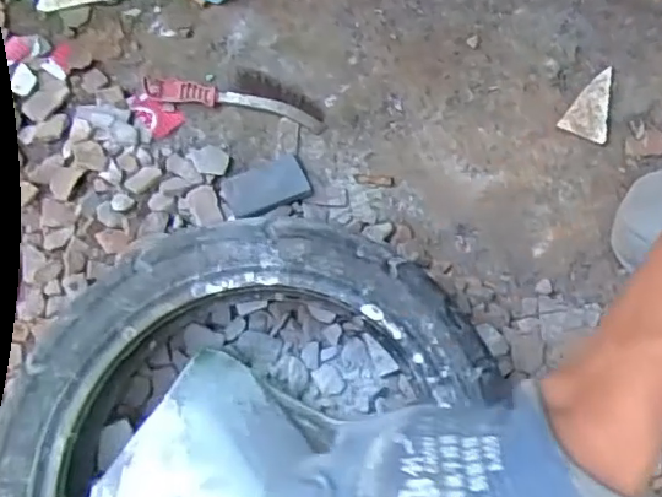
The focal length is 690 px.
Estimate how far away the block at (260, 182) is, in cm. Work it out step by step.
Endpoints: (223, 202), (305, 172)
Actual size ≈ 10.3 cm
Apparent size = √((305 − 223)² + (202 − 172)²) = 87 px
Distance = focal length × actual size / apparent size = 690 × 10.3 / 87 = 81.7 cm
